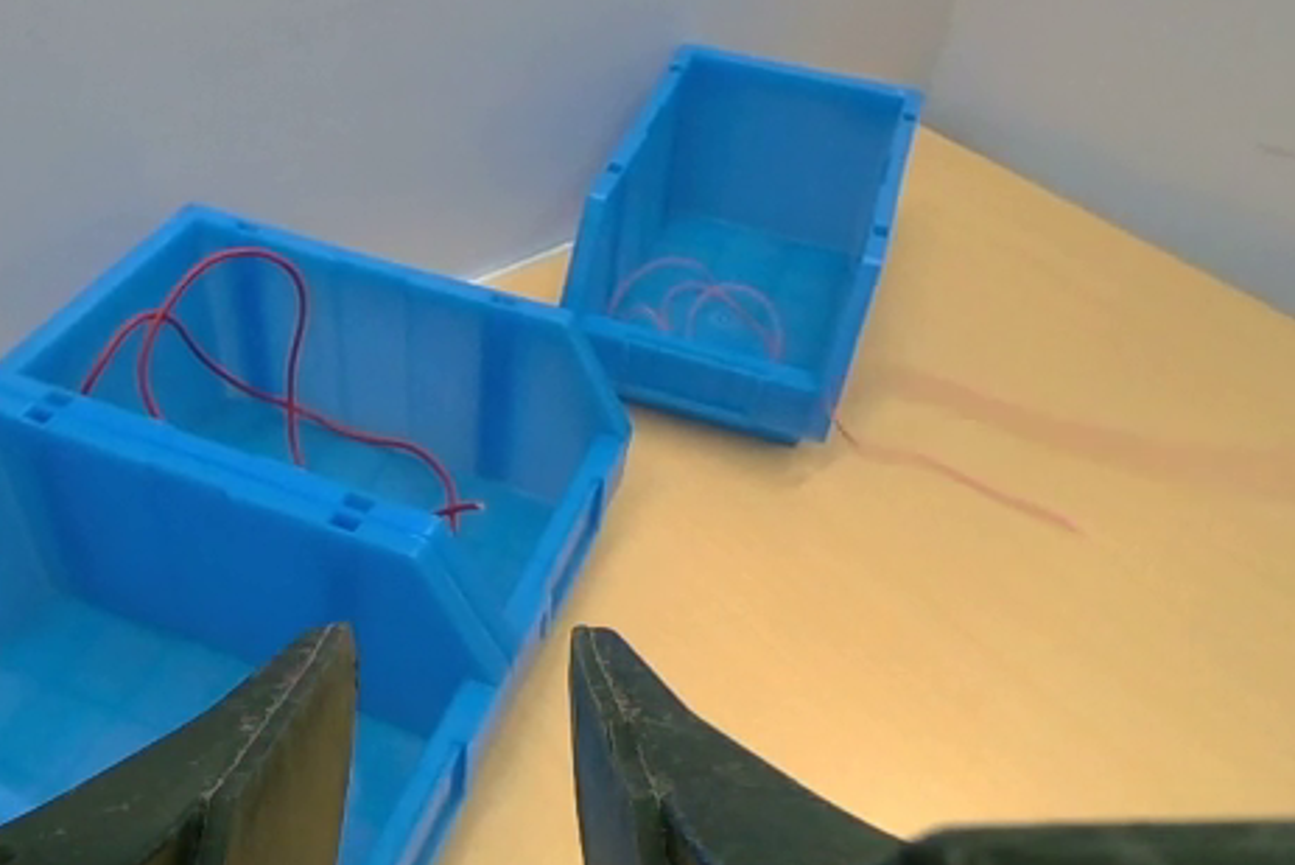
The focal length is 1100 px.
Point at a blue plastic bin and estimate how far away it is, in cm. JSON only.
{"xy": [753, 180], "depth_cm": 71.1}
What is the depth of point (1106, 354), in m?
0.671
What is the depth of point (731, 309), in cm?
67.9
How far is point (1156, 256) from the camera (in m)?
0.754
